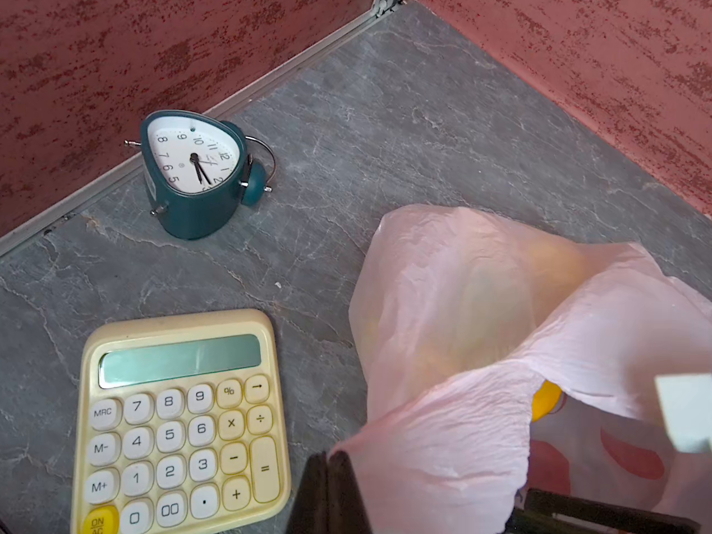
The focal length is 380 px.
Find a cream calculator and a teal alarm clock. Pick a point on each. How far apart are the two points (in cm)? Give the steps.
Cream calculator: pixel (183, 465), depth ≈ 22.9 cm
Teal alarm clock: pixel (205, 175), depth ≈ 29.8 cm
Gap in the image plane ≈ 17.8 cm
Depth gap = 29.8 - 22.9 = 6.9 cm
Total distance = √(gap in the image plane² + depth gap²) = √(17.8² + 6.9²) = 19.1 cm
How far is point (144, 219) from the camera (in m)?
0.320
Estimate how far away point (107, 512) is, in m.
0.211
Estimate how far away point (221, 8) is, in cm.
37.1
